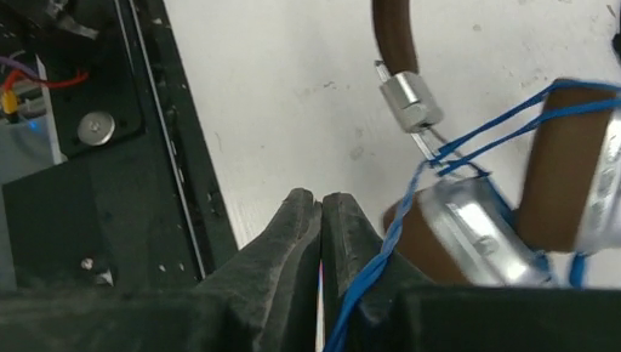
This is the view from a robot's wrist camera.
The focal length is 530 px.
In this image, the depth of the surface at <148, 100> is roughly 44.1 cm.
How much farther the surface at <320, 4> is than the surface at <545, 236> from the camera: 22.6 cm.
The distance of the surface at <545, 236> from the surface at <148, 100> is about 33.3 cm.
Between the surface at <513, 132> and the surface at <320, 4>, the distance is 19.3 cm.
